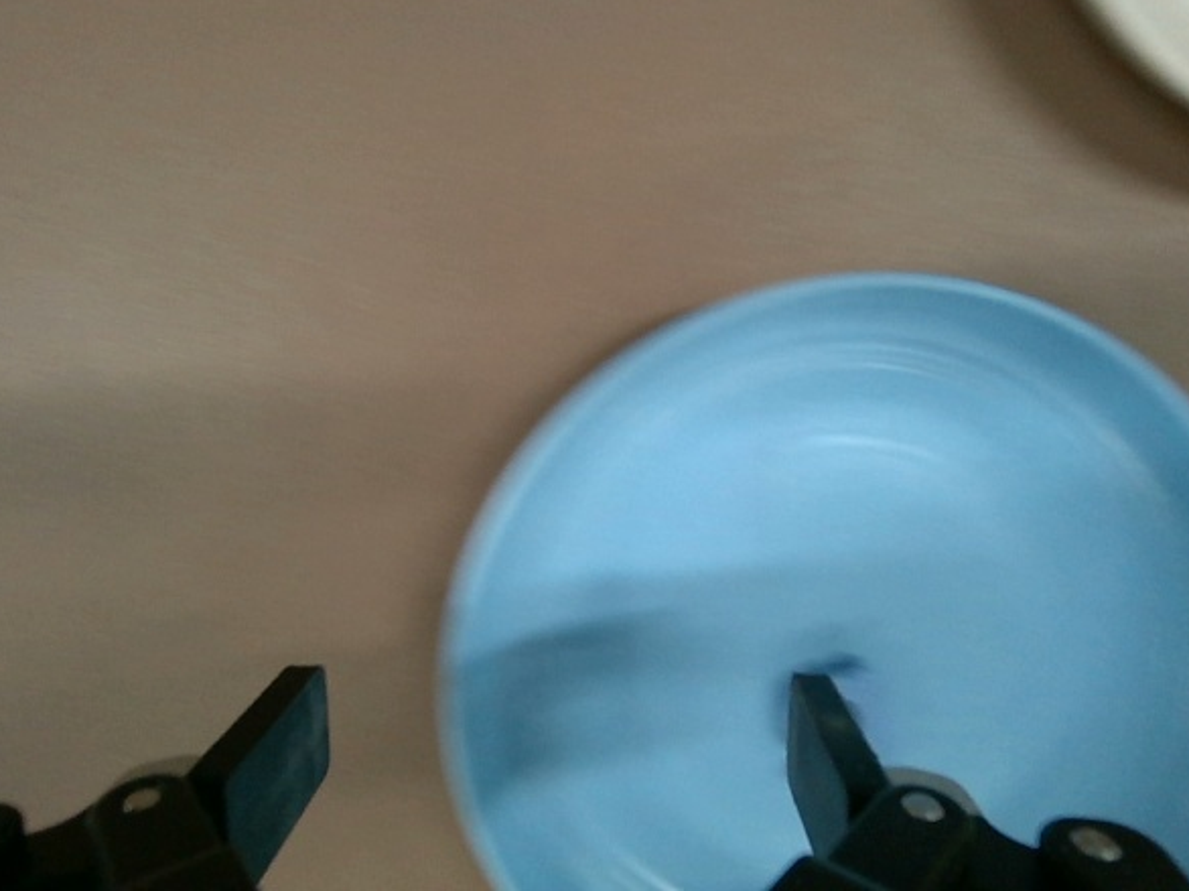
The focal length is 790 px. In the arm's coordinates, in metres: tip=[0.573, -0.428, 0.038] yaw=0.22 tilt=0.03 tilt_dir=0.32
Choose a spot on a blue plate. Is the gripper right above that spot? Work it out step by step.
Blue plate: pixel (920, 490)
Spot straight below the gripper: (564, 644)
Gap right in the image ≈ 0.092 m
Gap up in the image ≈ 0.038 m
Image right, in the arm's axes = (cos(yaw), sin(yaw)) = (cos(0.22), sin(0.22)) = (0.976, 0.218)
Image up, in the arm's axes = (-sin(yaw), cos(yaw)) = (-0.218, 0.976)
Move = gap right × image right + gap up × image up = 0.092 × (0.976, 0.218) + 0.038 × (-0.218, 0.976) = (0.082, 0.057) m
New position = tip + move = (0.573, -0.428) + (0.082, 0.057) = (0.655, -0.371) m
Length of the move = √(0.082² + 0.057²) = 0.100 m
Lined up (within 0.02 m)? 0.100 ≥ 0.02, so no
